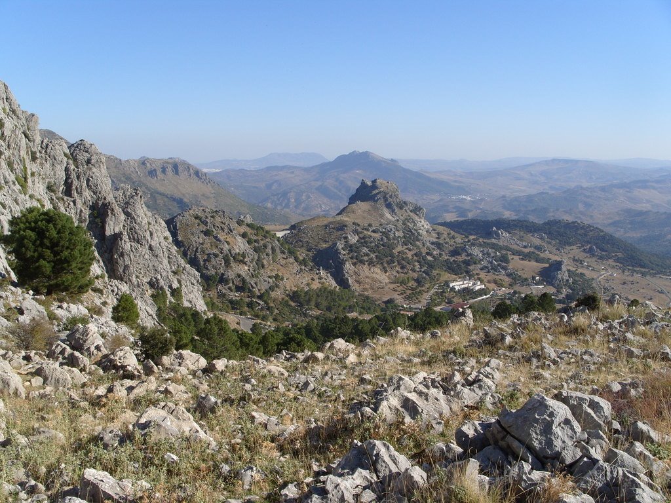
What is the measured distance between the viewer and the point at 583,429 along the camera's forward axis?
5.20 metres

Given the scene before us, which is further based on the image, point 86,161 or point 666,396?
point 86,161

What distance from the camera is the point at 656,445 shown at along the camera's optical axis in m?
4.82

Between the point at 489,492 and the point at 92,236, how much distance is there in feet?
215

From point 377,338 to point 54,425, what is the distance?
9.63 m

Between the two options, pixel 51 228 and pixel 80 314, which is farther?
pixel 51 228

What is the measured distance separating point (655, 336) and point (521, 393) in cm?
632

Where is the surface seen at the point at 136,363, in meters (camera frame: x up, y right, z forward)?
(-2.92, -5.17, 10.71)

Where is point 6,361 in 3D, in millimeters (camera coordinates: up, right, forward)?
(-2629, -7823, 9805)

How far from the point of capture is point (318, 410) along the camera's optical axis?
7715 mm

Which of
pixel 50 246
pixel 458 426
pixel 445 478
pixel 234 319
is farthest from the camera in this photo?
pixel 234 319

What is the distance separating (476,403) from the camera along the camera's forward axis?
22.8 feet

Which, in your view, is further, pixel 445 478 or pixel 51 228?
pixel 51 228

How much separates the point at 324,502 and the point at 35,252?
1014 inches

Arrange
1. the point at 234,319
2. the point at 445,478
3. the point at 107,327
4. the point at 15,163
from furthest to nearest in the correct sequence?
the point at 234,319, the point at 15,163, the point at 107,327, the point at 445,478

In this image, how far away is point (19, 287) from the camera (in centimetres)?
2208

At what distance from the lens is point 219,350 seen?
21.8 meters

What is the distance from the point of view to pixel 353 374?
997 cm

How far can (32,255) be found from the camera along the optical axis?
23.2m

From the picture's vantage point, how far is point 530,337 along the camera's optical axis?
11836 mm

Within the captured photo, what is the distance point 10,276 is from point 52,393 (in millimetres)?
17669

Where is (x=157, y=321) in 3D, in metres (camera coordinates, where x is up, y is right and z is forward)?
(-7.11, -17.95, 41.56)

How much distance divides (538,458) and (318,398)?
463 centimetres
